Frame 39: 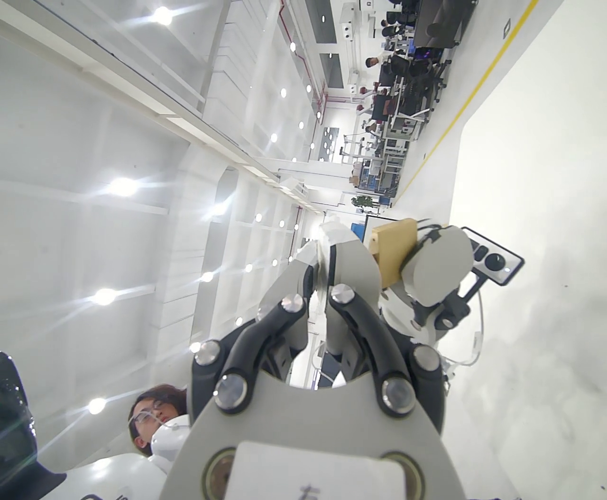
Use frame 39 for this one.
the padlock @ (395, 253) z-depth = 0.18 m
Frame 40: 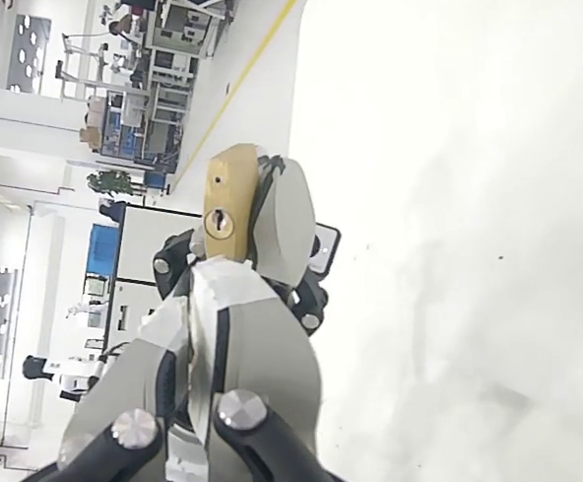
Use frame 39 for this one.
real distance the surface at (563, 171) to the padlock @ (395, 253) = 0.26 m
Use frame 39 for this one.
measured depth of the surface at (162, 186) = 3.50 m
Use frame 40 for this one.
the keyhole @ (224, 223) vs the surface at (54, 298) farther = The surface at (54, 298)
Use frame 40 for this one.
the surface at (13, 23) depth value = 5.31 m
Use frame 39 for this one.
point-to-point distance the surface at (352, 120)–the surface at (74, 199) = 6.57 m
